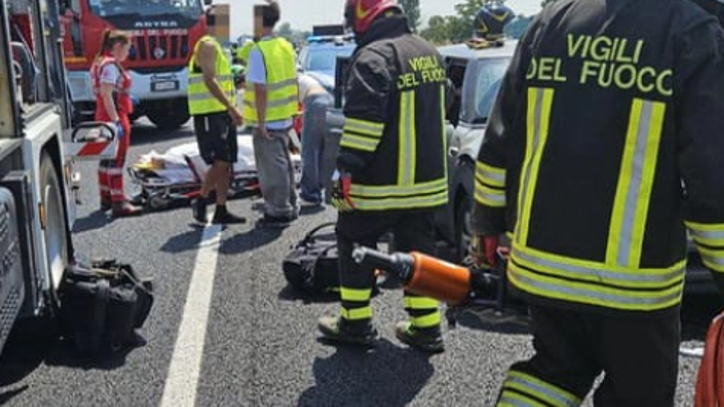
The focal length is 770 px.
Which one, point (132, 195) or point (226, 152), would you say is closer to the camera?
point (226, 152)

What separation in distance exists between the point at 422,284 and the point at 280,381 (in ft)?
4.86

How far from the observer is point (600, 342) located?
92.7 inches

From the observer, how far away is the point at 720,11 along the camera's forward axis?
233cm

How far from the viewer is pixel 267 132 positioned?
6.67 m

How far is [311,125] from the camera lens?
7944 mm

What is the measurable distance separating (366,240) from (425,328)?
1.80 ft

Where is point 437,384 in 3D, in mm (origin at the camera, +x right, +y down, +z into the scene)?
(350, 850, 3715)

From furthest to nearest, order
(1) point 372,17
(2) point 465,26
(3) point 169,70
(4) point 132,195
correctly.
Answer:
(2) point 465,26 → (3) point 169,70 → (4) point 132,195 → (1) point 372,17

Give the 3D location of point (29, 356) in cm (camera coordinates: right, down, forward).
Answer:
(-176, 81, 400)

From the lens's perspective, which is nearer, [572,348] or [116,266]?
[572,348]

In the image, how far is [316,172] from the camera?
799 cm

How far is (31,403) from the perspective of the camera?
3483 millimetres

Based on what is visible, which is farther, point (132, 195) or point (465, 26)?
point (465, 26)

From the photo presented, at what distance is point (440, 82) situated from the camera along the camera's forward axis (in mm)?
4159

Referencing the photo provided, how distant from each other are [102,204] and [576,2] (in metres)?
6.20

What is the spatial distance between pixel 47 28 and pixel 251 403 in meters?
3.14

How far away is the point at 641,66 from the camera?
84.0 inches

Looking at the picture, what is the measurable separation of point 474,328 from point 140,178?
15.1 ft

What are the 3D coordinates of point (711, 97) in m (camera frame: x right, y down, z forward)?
(0.91, -0.28, 2.08)

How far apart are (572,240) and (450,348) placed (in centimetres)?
197

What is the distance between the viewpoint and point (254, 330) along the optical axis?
14.4 ft

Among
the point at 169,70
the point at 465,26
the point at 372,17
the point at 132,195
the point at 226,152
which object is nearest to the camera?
the point at 372,17
